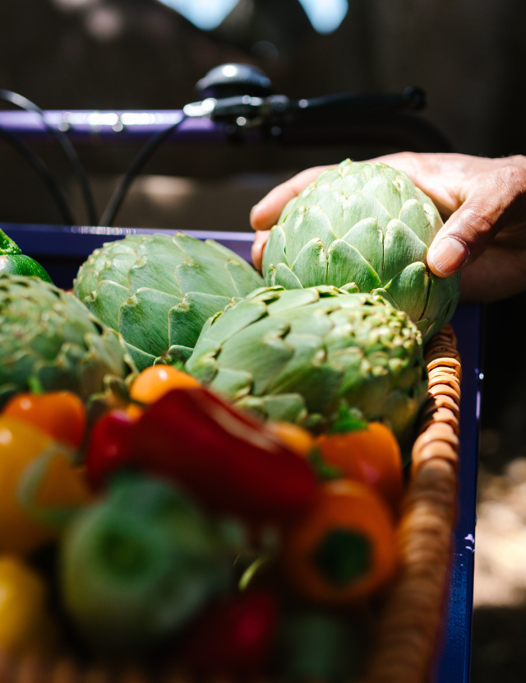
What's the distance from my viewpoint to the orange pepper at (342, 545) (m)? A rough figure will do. It's 0.28 meters away.
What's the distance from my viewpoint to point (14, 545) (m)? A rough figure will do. It's 0.29 meters away.
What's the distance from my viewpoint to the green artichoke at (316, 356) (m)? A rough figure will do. It's 0.38 meters away.
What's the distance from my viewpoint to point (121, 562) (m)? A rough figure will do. It's 0.26 meters away.
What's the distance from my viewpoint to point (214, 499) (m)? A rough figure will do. It's 0.29 meters away.
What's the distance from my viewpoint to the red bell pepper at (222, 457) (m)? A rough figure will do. It's 0.29 meters away.
